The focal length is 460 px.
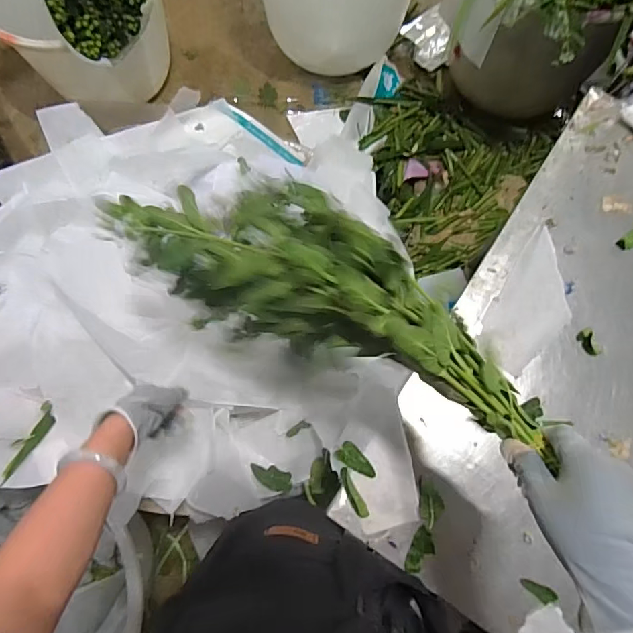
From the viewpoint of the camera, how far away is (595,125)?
2.475ft

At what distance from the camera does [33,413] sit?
30.67 inches

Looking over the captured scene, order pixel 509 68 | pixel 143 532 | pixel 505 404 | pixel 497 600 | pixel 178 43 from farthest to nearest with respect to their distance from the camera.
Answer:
pixel 178 43 > pixel 509 68 > pixel 143 532 > pixel 497 600 > pixel 505 404

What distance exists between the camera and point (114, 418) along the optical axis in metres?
0.501

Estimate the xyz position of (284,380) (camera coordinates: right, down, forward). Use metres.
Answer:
(-0.052, 0.104, 0.757)

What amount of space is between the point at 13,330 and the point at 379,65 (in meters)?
1.471

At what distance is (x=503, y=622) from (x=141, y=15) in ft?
4.547

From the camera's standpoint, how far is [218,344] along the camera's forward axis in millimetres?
751

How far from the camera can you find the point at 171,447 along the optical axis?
73.6 centimetres

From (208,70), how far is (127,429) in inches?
64.64

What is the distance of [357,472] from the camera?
0.603 meters

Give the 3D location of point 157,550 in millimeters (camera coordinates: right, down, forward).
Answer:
(-431, 635, 1262)

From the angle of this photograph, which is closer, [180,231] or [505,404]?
[505,404]

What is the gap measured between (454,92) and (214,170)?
1.114 m

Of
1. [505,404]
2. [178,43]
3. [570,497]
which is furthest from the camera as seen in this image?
[178,43]

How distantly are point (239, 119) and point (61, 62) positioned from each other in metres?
0.854

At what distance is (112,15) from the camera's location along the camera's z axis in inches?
42.61

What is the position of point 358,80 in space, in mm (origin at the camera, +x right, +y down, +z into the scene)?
(159, -894, 1761)

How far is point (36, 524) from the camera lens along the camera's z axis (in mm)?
373

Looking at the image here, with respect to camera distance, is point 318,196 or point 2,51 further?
point 2,51

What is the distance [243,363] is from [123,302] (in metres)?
0.210

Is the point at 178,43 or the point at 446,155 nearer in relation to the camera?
the point at 446,155

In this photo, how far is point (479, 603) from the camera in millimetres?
574
